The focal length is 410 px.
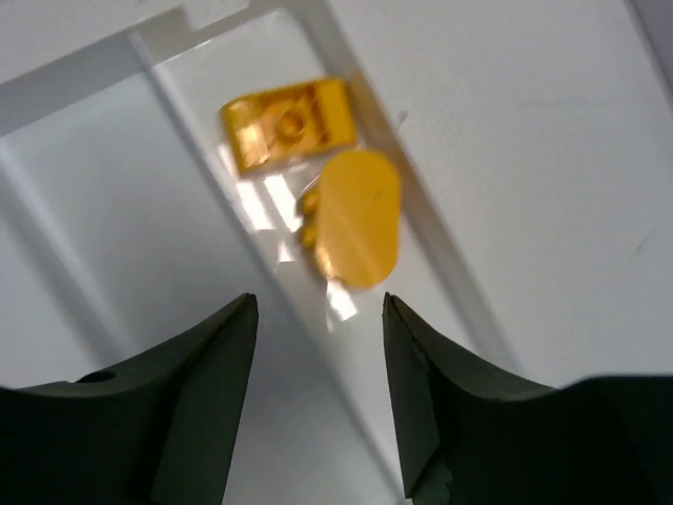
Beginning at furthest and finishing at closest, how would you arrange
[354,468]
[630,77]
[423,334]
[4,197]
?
[630,77] → [354,468] → [4,197] → [423,334]

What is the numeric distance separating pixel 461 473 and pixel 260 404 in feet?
0.531

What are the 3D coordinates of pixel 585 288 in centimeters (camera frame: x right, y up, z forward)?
(15.2, -1.8, 25.0)

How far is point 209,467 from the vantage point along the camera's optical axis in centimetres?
9.1

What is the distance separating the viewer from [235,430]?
0.116 meters

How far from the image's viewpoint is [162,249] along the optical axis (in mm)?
197

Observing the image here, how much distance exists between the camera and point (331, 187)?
0.599 ft

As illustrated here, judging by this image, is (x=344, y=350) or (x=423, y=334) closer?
(x=423, y=334)

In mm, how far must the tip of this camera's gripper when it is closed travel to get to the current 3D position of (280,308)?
64

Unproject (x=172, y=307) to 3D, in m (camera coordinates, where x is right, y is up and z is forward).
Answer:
(-0.079, -0.024, 0.198)

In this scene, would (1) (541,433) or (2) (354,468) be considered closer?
(1) (541,433)

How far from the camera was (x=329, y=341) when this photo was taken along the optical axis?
21.5cm

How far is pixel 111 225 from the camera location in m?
0.192

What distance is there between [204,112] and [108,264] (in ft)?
0.282

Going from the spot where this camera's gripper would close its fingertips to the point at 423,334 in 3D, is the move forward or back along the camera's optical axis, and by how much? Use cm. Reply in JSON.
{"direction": "back", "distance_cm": 4.3}

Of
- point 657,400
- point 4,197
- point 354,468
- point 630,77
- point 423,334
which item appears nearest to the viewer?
point 657,400

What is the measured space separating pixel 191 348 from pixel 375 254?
0.109 m

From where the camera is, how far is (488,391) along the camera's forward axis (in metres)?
0.066

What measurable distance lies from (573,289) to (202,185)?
8.73 inches

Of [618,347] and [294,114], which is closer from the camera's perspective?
[294,114]

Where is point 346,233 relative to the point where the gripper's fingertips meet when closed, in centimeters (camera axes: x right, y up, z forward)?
(1.1, 2.8, 3.5)

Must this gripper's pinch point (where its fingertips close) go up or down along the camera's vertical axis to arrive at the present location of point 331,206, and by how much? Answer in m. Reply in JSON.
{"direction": "up", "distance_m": 0.040}

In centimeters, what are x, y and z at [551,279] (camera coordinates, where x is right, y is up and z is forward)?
(12.8, -1.2, 24.5)

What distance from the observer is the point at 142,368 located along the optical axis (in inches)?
3.18

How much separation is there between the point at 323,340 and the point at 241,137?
10.7 centimetres

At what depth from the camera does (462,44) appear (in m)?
0.230

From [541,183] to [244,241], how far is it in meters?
0.175
